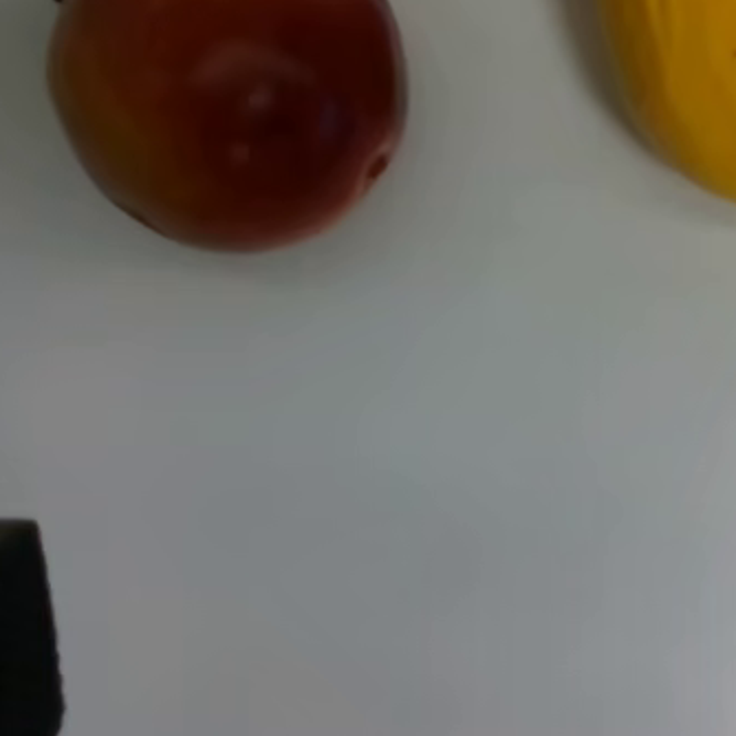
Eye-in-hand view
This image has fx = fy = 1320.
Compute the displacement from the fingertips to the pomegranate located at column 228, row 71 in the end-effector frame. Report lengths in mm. 66 mm left, 8 mm up, 175 mm forward
